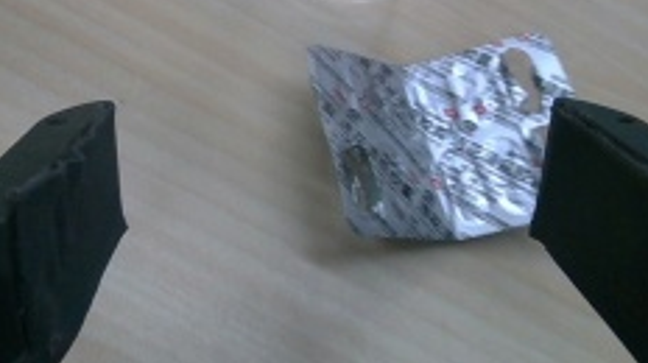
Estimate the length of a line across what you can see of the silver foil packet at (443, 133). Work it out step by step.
Physical span ≈ 5.5 cm
Edges: (439, 60), (451, 238)
Apparent span = √((451 − 439)² + (238 − 60)²) = 178 px
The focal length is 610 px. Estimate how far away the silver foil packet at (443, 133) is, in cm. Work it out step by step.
Distance from the camera = focal length × physical span / apparent span = 610 × 5.5 / 178 = 18.8 cm
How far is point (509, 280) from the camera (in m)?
0.172
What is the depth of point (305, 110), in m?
0.185
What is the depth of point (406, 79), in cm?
18.5
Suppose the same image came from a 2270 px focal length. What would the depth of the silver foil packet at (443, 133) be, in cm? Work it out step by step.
Distance from the camera = focal length × physical span / apparent span = 2270 × 5.5 / 178 = 70.1 cm
